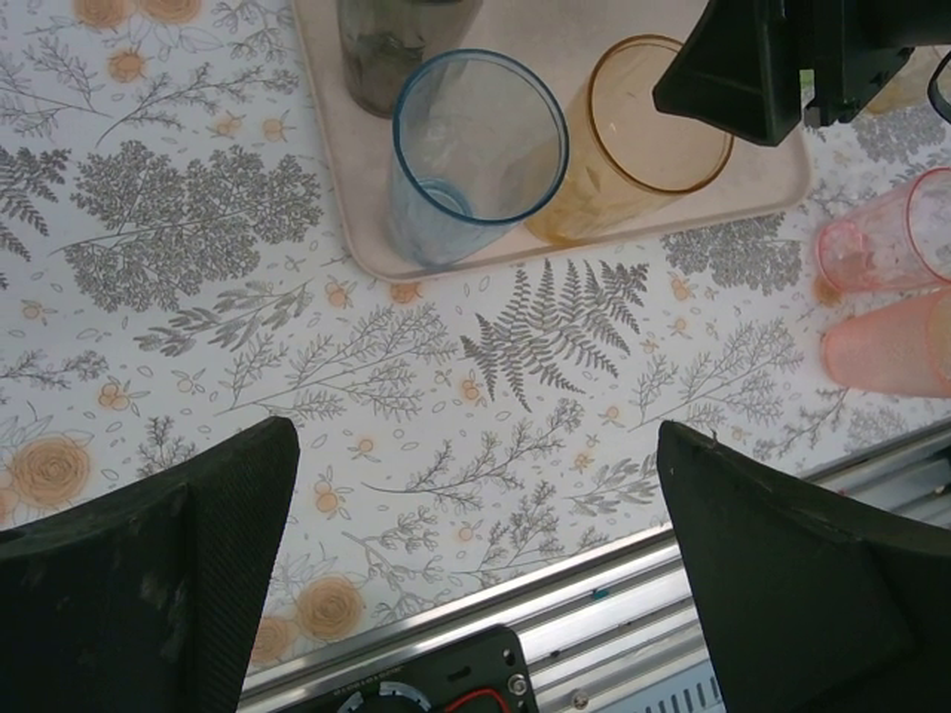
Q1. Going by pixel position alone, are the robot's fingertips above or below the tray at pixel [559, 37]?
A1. below

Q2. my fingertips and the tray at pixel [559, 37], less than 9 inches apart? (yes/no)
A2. no

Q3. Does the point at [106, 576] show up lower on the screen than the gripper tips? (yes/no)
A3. yes

